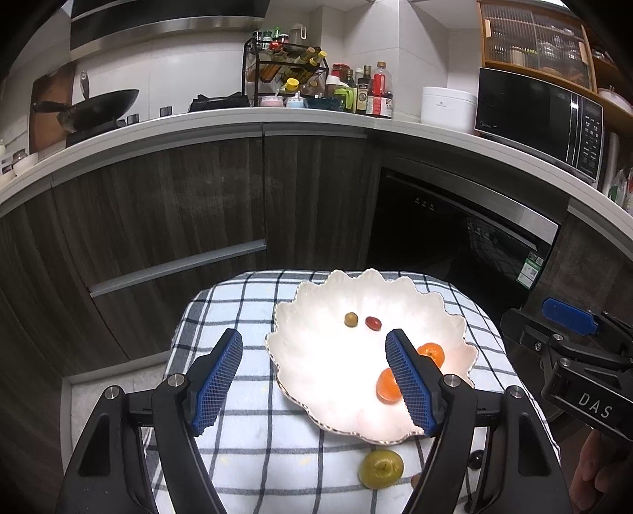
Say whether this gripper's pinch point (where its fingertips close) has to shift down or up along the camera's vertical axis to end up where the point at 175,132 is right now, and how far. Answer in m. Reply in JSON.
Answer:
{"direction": "up", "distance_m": 0.351}

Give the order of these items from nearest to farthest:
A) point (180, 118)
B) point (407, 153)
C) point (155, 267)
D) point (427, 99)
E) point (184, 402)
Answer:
point (184, 402) < point (180, 118) < point (155, 267) < point (407, 153) < point (427, 99)

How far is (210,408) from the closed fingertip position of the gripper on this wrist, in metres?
0.071

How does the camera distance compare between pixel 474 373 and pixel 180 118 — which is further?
pixel 180 118

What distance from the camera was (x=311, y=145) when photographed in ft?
2.083

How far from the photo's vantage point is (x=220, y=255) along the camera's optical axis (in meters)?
0.669

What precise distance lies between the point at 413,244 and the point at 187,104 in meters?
1.089

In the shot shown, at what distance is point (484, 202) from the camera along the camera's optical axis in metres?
0.475

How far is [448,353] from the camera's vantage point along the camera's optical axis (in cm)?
30.4

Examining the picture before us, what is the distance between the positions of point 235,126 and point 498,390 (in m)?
0.761

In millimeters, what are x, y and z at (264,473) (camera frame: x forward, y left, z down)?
(191, 53, 222)

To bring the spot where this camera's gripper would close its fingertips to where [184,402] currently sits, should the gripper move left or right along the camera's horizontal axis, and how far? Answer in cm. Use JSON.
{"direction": "left", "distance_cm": 4.4}

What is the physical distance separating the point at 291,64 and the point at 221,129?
1.960ft

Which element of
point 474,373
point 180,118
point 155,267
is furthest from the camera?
point 155,267

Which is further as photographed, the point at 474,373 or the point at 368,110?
the point at 368,110

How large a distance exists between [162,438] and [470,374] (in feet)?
1.317

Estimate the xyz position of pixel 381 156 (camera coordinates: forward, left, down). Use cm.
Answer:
(73.4, -22.7, -37.9)

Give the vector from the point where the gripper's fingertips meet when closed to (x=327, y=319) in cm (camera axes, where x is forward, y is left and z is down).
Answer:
(25.0, -2.2, 4.5)

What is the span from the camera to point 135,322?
0.610 metres

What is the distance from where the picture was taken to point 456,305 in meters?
0.425

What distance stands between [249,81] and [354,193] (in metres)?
0.705

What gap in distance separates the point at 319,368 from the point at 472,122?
2.869 ft

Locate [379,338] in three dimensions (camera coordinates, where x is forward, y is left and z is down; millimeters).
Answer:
(365, -104, 110)

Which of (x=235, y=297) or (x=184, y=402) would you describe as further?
(x=235, y=297)

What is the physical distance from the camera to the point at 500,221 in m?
0.455

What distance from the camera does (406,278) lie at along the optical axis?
0.391m

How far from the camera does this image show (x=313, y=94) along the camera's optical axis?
2.752 feet
